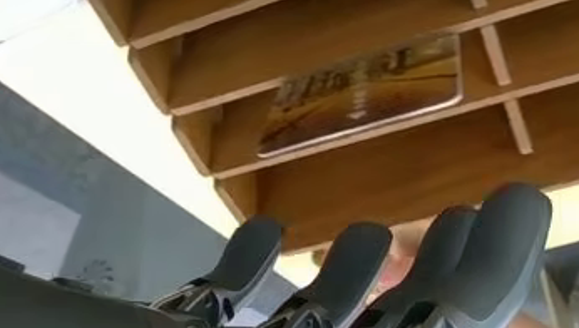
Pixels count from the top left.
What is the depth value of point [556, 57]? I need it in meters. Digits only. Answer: 0.20
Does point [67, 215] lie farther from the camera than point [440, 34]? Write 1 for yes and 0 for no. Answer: 1
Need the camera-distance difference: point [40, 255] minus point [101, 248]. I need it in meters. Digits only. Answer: 0.80
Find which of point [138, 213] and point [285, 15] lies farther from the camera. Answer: point [138, 213]
